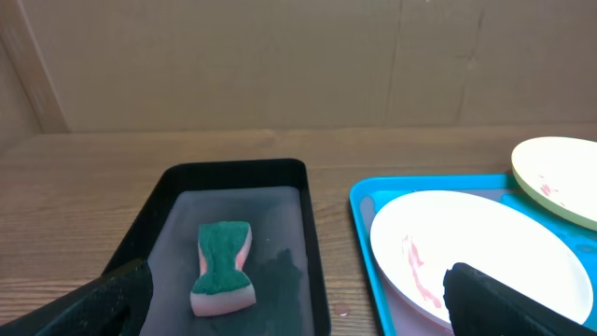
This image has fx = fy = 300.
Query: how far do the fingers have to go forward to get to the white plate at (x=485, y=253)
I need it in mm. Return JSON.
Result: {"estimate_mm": 174}
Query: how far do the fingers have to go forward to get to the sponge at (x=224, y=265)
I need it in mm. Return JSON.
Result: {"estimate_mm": 143}
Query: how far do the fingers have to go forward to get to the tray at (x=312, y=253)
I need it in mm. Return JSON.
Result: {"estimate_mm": 164}
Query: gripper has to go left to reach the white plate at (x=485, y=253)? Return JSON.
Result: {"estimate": false}
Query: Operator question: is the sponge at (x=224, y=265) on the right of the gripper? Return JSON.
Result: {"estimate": false}
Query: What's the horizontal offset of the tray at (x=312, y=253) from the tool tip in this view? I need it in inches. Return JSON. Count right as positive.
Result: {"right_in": 0.5}
